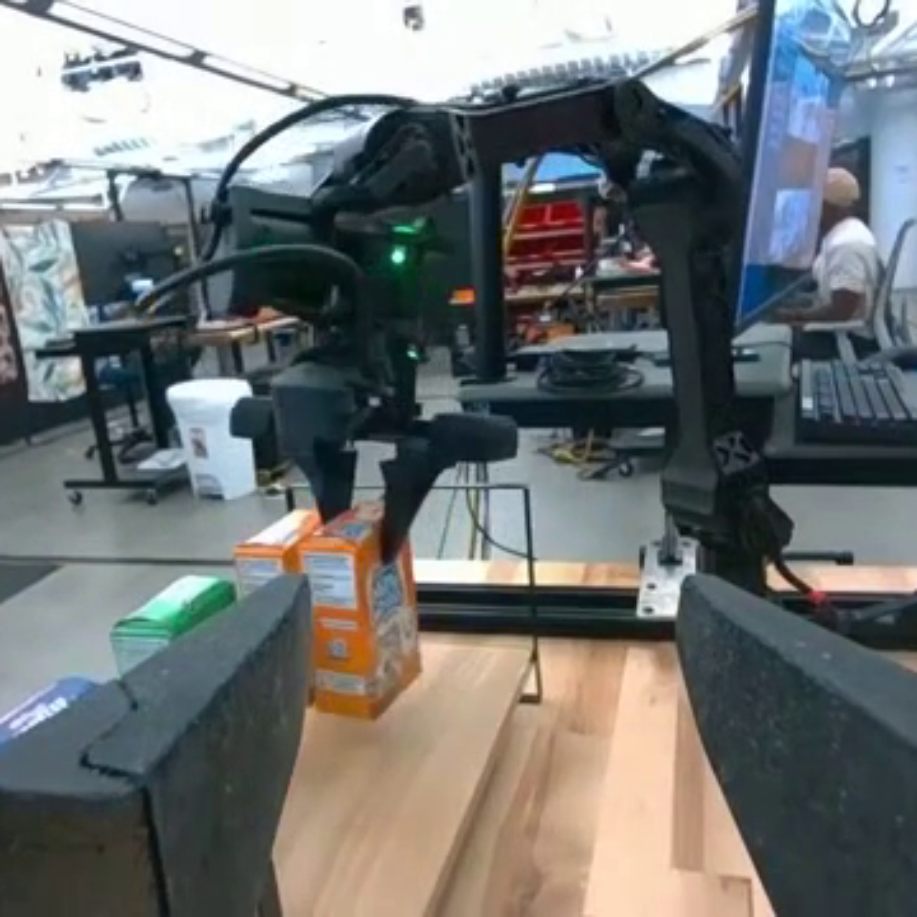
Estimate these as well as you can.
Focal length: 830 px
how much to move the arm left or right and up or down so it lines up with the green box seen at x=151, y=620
That's 165 millimeters left and 187 millimeters down.
